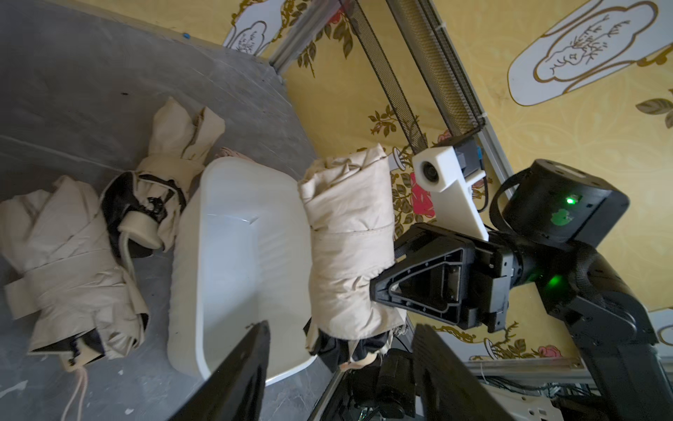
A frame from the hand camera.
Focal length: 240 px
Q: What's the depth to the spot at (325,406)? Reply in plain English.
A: Approximately 417 mm.
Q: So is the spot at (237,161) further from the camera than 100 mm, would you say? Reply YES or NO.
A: YES
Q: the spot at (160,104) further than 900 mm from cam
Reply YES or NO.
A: NO
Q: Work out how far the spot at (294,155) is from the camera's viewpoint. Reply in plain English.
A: I'd say 622 mm.
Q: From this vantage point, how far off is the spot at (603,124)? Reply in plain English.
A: I'd say 449 mm.
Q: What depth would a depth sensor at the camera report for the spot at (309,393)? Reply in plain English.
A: About 409 mm.
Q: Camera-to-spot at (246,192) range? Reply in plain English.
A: The spot at (246,192) sits about 378 mm away.
